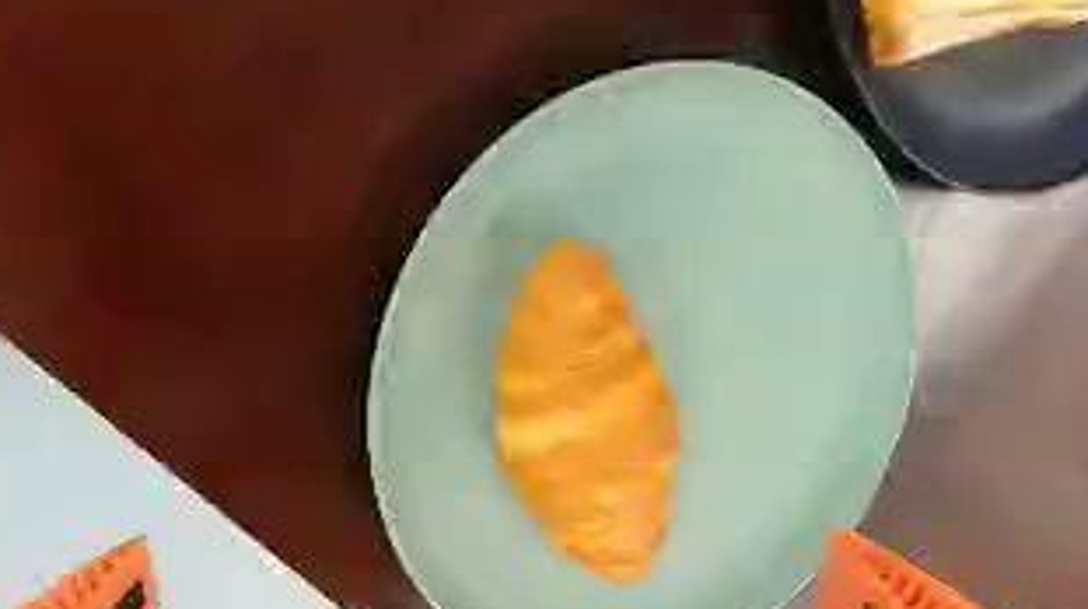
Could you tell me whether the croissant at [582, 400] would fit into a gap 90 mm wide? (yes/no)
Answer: Yes
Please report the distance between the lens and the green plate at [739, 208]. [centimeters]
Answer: 33.8 cm
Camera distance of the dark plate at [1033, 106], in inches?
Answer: 15.2 in
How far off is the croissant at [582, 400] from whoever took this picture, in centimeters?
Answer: 30.1 cm
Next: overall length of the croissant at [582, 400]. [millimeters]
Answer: 122 mm
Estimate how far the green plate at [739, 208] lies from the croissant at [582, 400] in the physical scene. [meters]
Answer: 0.109 m
